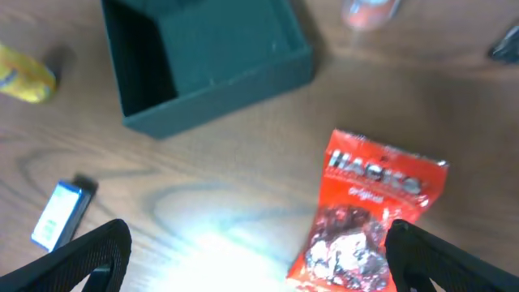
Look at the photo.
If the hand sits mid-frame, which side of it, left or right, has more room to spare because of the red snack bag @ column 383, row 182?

left

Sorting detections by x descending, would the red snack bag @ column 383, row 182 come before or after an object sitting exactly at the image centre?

before

